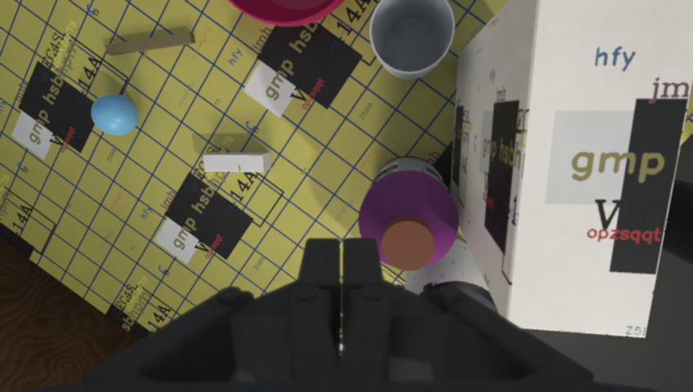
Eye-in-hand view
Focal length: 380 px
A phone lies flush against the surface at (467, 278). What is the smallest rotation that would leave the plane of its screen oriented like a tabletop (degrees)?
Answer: 89
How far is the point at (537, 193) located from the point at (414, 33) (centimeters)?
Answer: 23.8
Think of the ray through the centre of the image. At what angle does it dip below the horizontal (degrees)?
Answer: 75
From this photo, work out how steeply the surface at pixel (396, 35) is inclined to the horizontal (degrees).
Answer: 0
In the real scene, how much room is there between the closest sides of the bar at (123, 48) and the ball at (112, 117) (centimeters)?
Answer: 4.0
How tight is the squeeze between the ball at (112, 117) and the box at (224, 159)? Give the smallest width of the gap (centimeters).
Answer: 7.7
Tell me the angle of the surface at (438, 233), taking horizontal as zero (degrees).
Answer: 56
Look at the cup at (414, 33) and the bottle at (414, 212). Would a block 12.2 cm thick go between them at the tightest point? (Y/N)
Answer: N
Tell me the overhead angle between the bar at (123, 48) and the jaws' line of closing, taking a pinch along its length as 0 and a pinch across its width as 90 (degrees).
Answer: 6
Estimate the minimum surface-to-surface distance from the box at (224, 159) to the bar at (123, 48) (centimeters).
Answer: 10.5
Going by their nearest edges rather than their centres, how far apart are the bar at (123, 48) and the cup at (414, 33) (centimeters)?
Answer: 17.8
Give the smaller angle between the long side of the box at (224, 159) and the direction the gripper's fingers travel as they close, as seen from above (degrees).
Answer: 0
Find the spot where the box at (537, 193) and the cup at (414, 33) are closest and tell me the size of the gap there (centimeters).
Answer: 1.3
